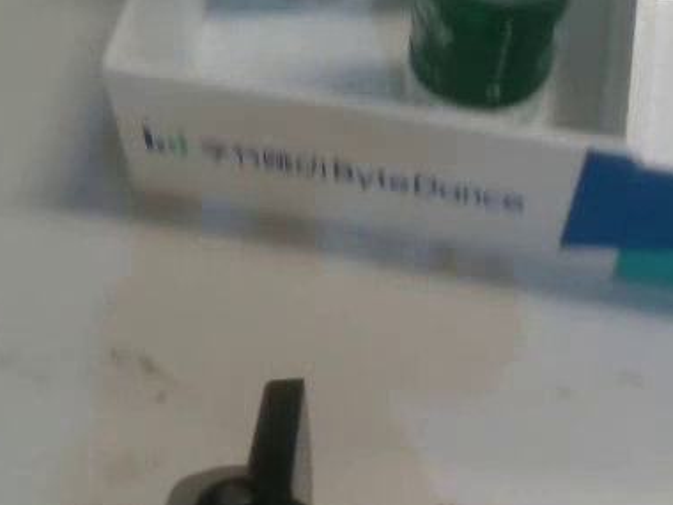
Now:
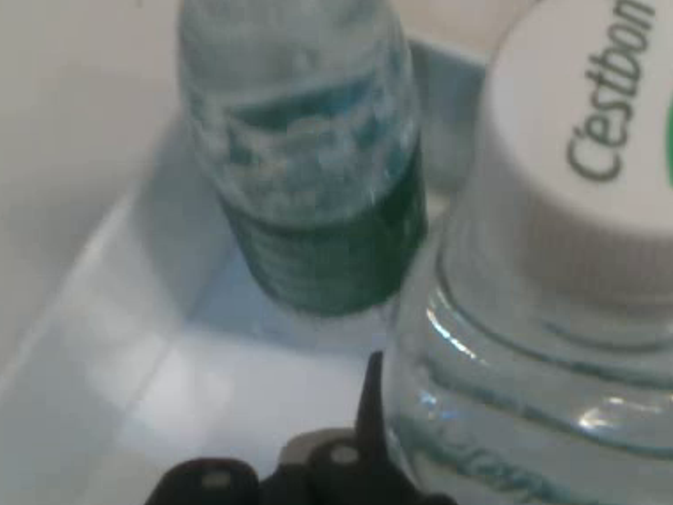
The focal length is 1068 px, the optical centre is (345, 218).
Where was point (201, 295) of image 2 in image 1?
out of view
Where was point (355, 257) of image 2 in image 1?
out of view
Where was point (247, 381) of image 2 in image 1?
[266, 35]
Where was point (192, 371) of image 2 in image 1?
[223, 36]
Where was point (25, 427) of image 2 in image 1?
[153, 20]
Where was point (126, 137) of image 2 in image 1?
out of view
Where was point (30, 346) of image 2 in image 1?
out of view
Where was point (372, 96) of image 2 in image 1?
out of view
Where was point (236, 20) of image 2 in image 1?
out of view
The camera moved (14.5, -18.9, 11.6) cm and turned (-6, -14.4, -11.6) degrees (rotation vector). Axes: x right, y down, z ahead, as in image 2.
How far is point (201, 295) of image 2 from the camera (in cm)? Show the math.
In image 1: out of view, so can't triangulate
Estimated depth ~ 38.5 cm
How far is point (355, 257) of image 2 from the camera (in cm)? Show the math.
In image 1: out of view, so can't triangulate
Estimated depth ~ 31.0 cm
